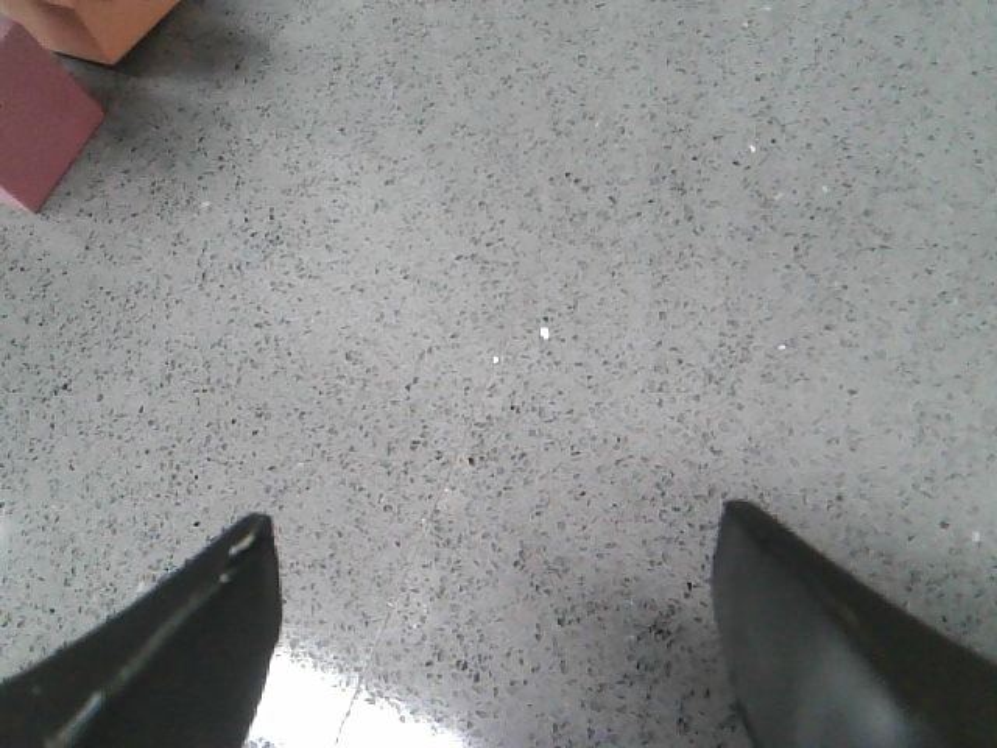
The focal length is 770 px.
- Could you work out how far sideways the hand has to go to line up with the pink cube located at (50, 117)? Round it.
- 0.20 m left
- depth from camera for the pink cube located at (50, 117)
Round it.
- 0.35 m
- On the wrist camera, does the arm need to shift up or down to be pointed dead at the pink cube located at (50, 117)?
- up
